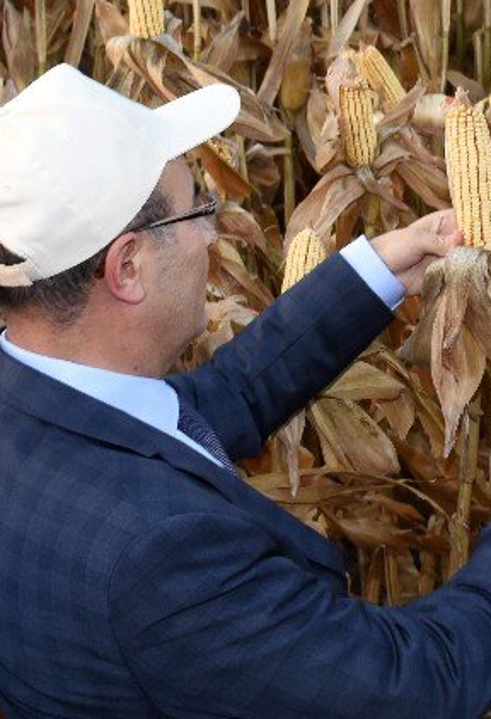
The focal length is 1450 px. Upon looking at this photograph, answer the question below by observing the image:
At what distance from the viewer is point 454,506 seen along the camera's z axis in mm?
2544

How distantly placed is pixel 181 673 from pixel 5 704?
410 millimetres

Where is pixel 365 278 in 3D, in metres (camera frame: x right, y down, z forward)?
(0.17, -0.12, 2.10)

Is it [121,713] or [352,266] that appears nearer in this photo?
[121,713]

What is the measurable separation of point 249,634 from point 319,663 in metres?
0.08

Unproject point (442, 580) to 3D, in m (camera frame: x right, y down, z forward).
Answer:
(0.37, 0.42, 2.74)

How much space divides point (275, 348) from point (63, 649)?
72 centimetres

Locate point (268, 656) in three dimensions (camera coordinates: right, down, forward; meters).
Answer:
(0.02, 0.30, 1.43)

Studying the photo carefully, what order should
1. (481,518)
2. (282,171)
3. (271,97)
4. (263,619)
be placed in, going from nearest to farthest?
1. (263,619)
2. (481,518)
3. (271,97)
4. (282,171)

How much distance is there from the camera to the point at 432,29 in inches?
133

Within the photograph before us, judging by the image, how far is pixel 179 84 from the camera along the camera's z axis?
295 cm

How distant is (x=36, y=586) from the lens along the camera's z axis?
155 cm

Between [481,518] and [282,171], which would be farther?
[282,171]

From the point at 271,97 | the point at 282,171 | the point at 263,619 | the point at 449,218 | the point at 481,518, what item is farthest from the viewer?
the point at 282,171

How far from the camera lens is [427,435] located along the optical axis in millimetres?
2662

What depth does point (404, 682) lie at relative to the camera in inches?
57.0

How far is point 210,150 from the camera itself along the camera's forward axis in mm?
2602

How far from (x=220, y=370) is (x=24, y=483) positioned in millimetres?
624

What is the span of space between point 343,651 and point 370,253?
792 millimetres

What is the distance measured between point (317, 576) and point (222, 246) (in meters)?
1.16

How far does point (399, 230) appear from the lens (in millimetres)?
2081

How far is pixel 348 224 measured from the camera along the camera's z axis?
2.63 metres
